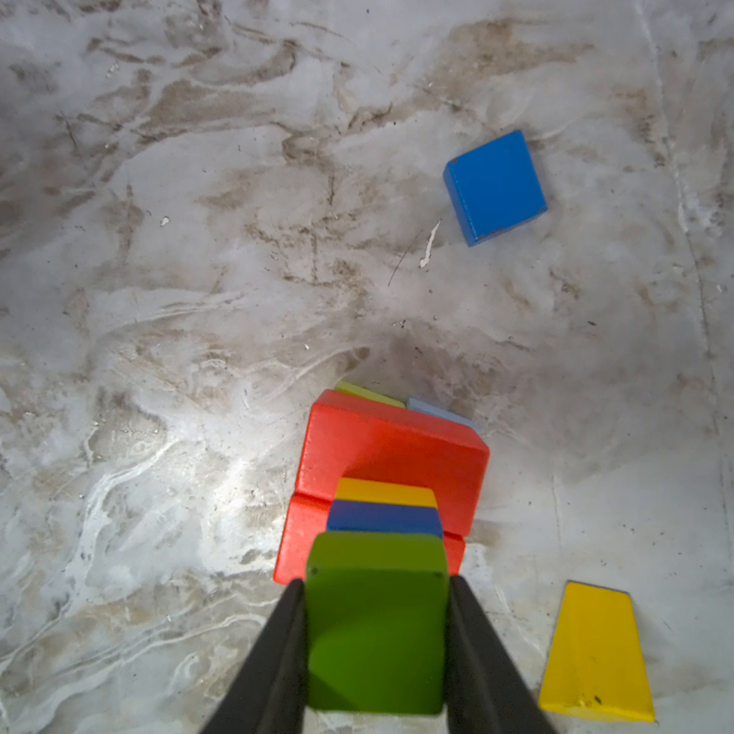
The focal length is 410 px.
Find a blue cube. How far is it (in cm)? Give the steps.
Location: (493, 185)
Endpoints: (454, 205), (534, 170)
Apparent span = sqrt((534 - 454)^2 + (205 - 170)^2) = 87 px
Real span ≈ 3.2 cm
Depth = focal length * real span / apparent span = 410 * 3.2 / 87 = 15.1 cm
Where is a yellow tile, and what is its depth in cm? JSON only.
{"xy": [595, 684], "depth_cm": 16.1}
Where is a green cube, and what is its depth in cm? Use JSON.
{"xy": [375, 587], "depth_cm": 8.3}
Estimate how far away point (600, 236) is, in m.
0.169
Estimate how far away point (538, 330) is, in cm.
17.3
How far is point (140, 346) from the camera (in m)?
0.177
